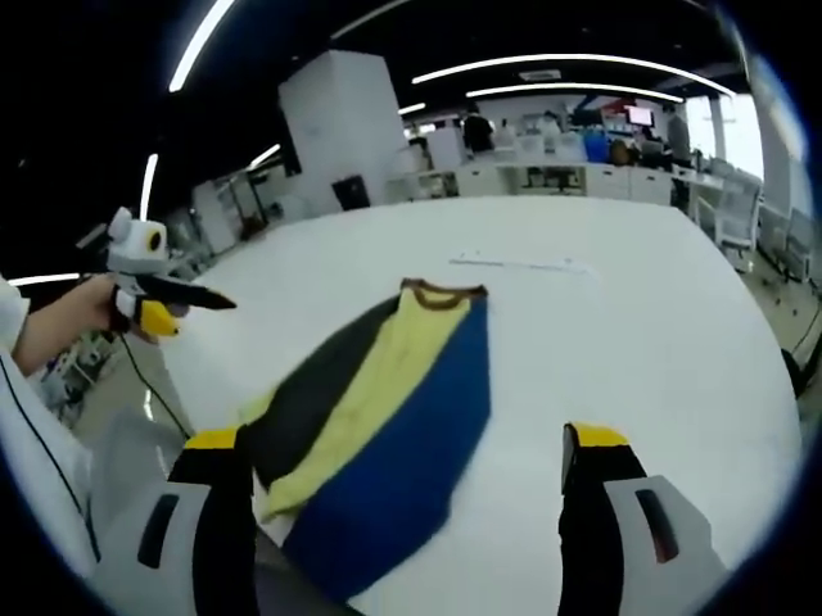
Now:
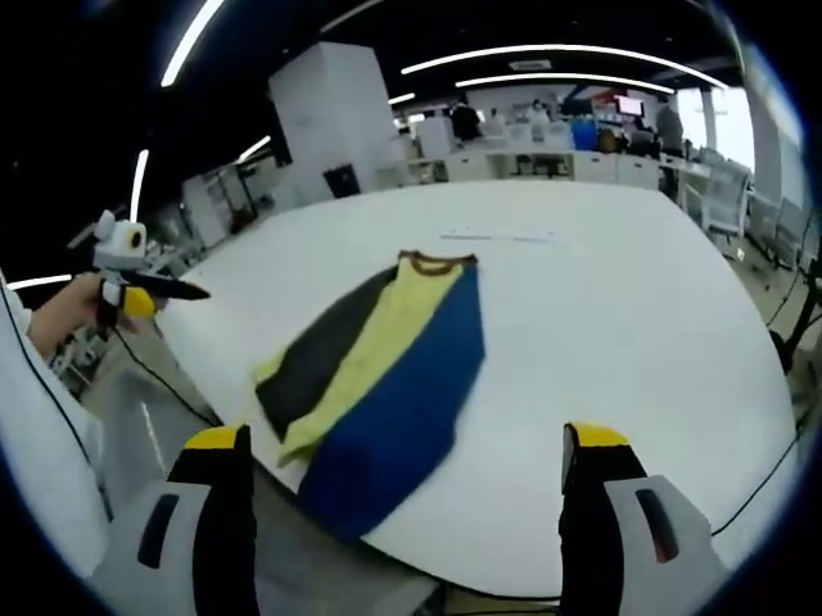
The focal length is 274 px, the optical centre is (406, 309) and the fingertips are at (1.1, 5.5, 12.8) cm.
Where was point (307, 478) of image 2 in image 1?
[291, 536]
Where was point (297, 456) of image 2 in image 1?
[281, 514]
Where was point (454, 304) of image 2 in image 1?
[459, 346]
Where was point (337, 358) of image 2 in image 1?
[328, 405]
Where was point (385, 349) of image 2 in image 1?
[382, 398]
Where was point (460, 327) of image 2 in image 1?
[465, 374]
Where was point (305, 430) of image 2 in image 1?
[288, 492]
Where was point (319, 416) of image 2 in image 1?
[304, 476]
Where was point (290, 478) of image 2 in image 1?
[276, 532]
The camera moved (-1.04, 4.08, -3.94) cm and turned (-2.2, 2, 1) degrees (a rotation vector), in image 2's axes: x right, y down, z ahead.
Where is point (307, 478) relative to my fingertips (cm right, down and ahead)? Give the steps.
Same point in image 1: (291, 536)
Lens distortion: too large to triangulate
Depth ≈ 21.2 cm
Right of the camera ≈ -9.5 cm
Down from the camera ≈ 16.2 cm
From the fingertips = (right, down, depth) - fingertips = (-9.5, 16.2, 21.2) - (1.1, 5.5, 12.8) = (-10.6, 10.7, 8.4) cm
If I closed now, would that point be between the fingertips? no
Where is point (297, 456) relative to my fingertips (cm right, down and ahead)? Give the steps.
Same point in image 1: (281, 514)
Lens distortion: too large to triangulate
Depth ≈ 23.2 cm
Right of the camera ≈ -11.1 cm
Down from the camera ≈ 14.9 cm
From the fingertips = (right, down, depth) - fingertips = (-11.1, 14.9, 23.2) - (1.1, 5.5, 12.8) = (-12.2, 9.4, 10.4) cm
If I closed now, would that point be between the fingertips? no
